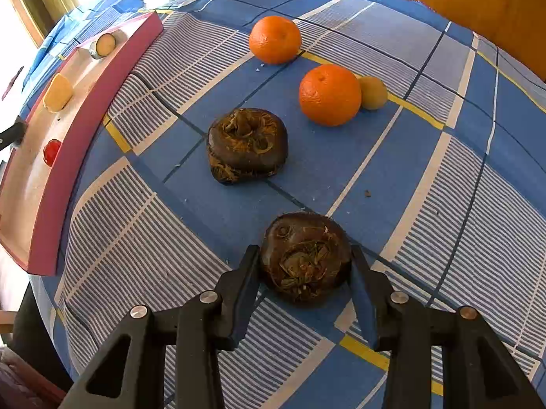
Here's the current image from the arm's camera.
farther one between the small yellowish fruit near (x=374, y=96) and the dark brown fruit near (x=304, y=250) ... the small yellowish fruit
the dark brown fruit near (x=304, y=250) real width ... 4.1 cm
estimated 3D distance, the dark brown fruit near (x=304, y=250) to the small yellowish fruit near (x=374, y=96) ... 10.9 cm
